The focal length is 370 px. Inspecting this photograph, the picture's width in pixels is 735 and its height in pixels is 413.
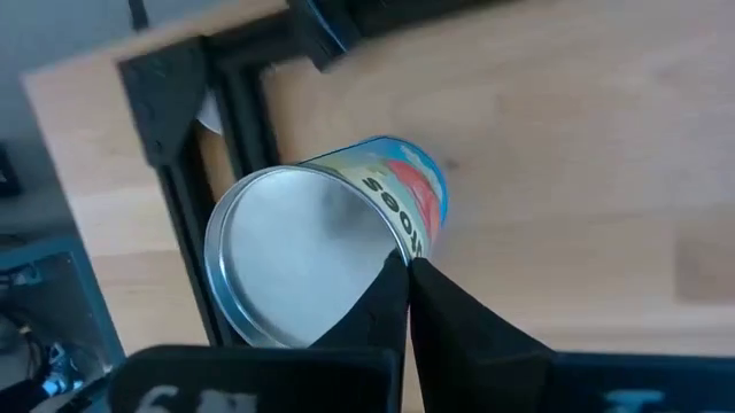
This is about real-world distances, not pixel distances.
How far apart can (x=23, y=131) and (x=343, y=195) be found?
2.02 m

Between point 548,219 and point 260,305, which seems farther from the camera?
point 548,219

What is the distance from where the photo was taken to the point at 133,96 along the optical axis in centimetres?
20.9

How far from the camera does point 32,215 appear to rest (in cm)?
162.8

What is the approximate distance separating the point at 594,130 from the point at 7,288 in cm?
194.8

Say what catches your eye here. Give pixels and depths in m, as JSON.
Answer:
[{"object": "blue-and-red labelled can", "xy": [327, 247], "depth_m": 0.127}]

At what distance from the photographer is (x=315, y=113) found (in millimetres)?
202

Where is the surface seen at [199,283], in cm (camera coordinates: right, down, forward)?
(-11.0, 4.8, 23.8)

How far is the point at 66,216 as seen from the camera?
1560 mm

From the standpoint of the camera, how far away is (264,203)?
12.2 cm

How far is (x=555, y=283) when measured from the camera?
0.613ft

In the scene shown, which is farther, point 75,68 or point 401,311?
point 75,68

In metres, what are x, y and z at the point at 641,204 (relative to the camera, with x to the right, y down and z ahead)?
(0.122, -0.002, 0.166)

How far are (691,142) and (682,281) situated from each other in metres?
0.06

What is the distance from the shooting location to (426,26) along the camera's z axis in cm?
17.3

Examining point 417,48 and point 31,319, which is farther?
point 31,319

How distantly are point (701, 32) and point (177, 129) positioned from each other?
0.806 ft

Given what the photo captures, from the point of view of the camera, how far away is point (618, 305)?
18.0 cm
